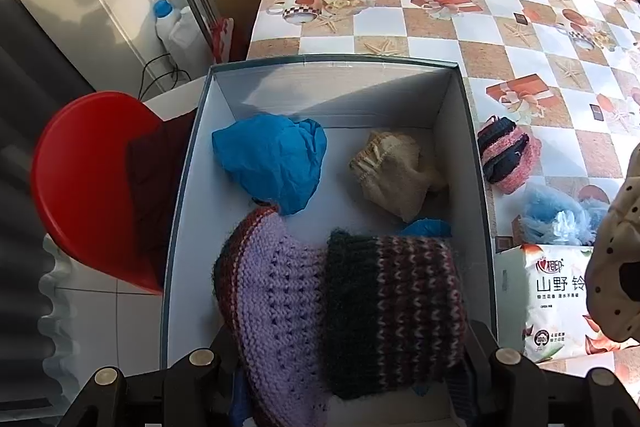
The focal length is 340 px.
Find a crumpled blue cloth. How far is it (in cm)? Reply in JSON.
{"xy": [271, 163], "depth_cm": 25.9}
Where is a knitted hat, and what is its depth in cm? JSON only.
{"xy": [340, 304], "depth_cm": 8.2}
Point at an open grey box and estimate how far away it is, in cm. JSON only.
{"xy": [465, 116], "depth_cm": 23.8}
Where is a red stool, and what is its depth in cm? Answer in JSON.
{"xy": [80, 188], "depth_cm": 41.2}
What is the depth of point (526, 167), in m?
0.291
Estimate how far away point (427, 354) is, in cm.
7.7
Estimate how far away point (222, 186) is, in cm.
28.8
